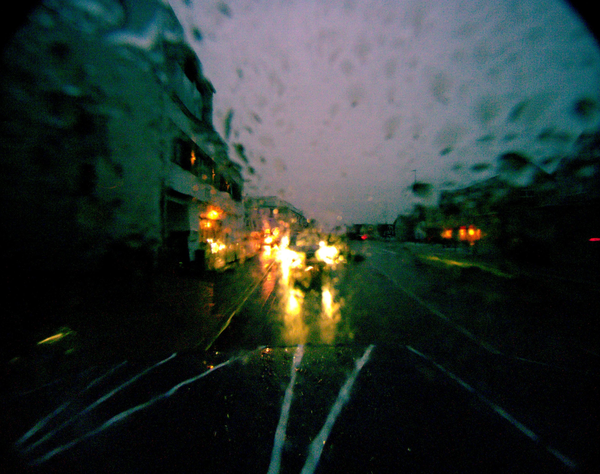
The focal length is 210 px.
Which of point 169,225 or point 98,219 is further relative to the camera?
point 169,225

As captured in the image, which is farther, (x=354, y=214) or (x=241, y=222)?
(x=241, y=222)

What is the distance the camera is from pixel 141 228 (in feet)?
25.0

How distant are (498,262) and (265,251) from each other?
1660 cm

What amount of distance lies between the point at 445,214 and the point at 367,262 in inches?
1744

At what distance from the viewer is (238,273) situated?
938 cm

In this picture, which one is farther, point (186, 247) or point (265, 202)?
point (265, 202)

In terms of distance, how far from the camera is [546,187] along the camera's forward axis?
31.9m

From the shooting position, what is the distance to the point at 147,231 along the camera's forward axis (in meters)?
7.59

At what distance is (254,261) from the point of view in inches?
539

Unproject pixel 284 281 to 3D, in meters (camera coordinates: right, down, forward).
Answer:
(-0.63, 1.58, 8.00)

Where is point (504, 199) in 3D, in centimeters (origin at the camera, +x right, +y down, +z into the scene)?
(3182, -618, 3290)

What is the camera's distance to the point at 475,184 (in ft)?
150

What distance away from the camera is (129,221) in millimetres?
7637

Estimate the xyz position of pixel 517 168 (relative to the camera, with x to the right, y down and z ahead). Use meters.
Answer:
(35.21, -11.49, 34.34)

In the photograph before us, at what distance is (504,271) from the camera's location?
7553 mm

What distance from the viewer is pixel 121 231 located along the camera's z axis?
7687 mm

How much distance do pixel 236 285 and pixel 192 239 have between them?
5.01 m

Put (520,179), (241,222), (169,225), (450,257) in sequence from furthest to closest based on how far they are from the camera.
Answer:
(520,179) → (241,222) → (450,257) → (169,225)

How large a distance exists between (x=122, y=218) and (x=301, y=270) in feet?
22.5

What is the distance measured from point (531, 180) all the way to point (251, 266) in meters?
44.5

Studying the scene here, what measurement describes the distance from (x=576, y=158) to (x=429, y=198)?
55.3 m

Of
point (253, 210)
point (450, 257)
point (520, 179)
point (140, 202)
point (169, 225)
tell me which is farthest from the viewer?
point (253, 210)
